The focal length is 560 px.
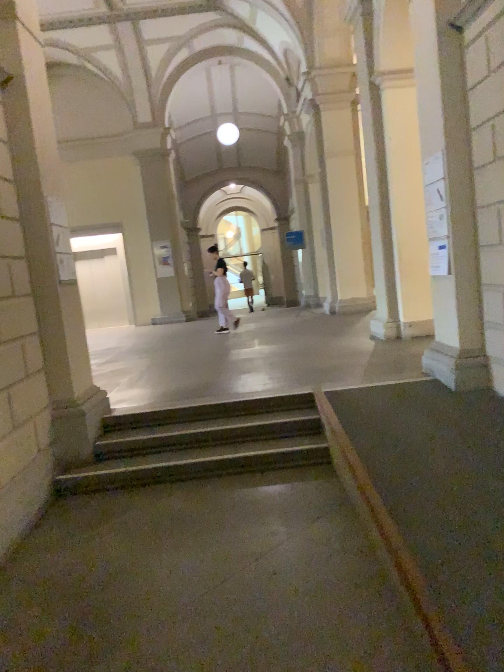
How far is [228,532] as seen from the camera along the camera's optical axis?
3.20m

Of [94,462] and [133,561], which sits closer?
[133,561]

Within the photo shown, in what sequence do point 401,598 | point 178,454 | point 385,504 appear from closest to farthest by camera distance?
point 401,598
point 385,504
point 178,454

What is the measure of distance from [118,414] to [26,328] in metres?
1.25

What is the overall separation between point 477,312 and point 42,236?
3.31 m

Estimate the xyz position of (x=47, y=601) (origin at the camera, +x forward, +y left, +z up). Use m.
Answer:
(2.70, 1.00, -1.30)

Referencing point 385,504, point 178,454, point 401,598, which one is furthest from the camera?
point 178,454

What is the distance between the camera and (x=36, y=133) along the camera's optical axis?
4305 millimetres

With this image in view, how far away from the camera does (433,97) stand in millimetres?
4293

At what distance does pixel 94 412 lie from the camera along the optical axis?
15.2 ft

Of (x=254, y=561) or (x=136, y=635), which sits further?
(x=254, y=561)

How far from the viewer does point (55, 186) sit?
4477 millimetres

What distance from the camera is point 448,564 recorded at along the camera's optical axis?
2.31 meters

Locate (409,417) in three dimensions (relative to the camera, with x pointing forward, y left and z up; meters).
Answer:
(3.90, -1.10, -0.58)

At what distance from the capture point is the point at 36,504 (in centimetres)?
368

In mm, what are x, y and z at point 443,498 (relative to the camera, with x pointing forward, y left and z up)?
(2801, -958, -828)

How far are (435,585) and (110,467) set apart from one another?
2.74 meters

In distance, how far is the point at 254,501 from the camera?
11.7 feet

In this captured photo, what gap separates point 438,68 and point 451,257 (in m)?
1.40

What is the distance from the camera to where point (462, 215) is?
425 centimetres

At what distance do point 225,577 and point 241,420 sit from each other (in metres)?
1.99

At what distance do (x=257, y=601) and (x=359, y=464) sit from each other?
1006 mm
